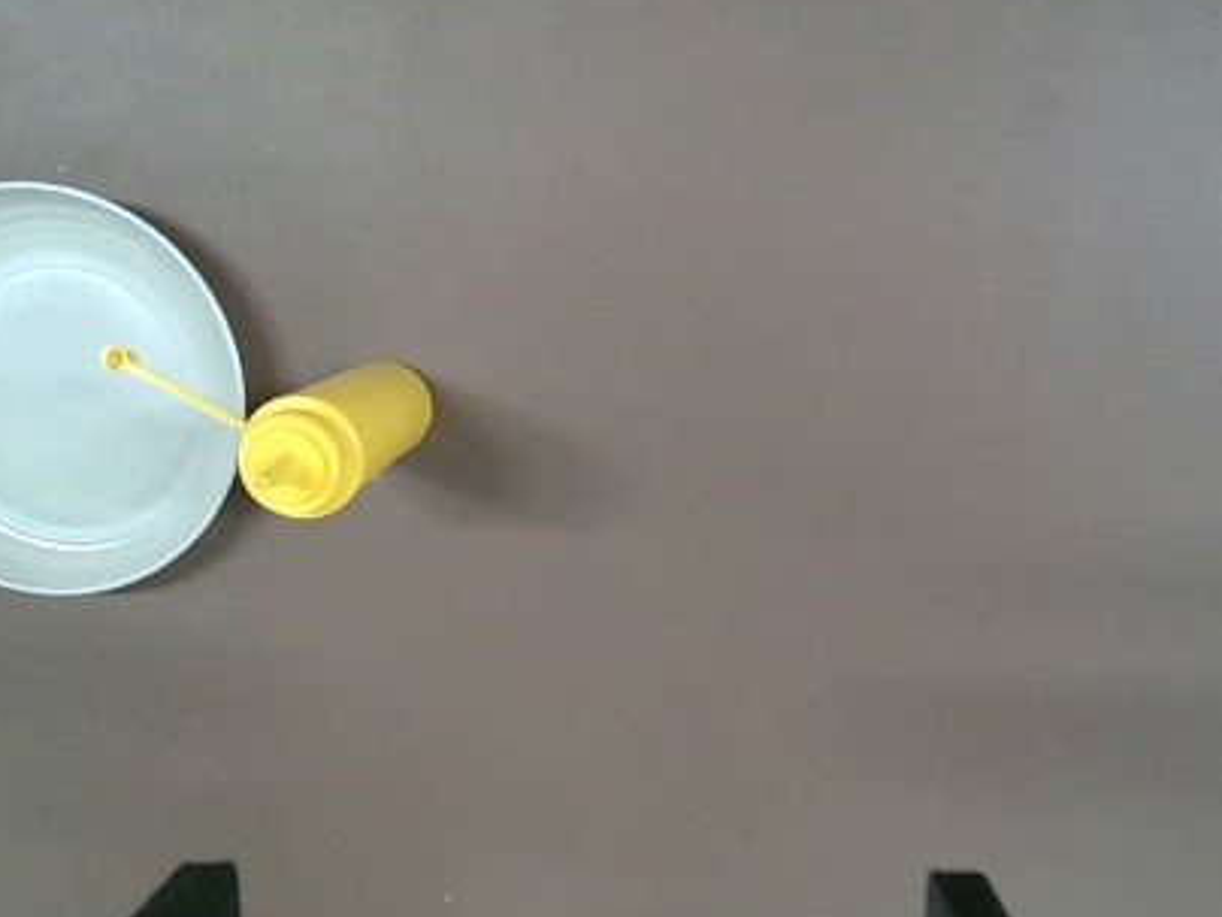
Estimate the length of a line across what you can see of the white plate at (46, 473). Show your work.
Physical size ≈ 19.8 cm
Opposite edges: (11, 586), (65, 187)
Size in pixels = √((65 - 11)² + (586 - 187)²) = 403 px
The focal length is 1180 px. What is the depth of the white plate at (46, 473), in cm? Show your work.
Distance from the camera = focal length × physical size / size in pixels = 1180 × 19.8 / 403 = 58.0 cm
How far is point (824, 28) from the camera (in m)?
0.54
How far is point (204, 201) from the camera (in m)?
0.56
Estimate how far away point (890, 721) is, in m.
0.60
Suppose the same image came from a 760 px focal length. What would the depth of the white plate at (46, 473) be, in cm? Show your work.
Distance from the camera = focal length × physical size / size in pixels = 760 × 19.8 / 403 = 37.3 cm
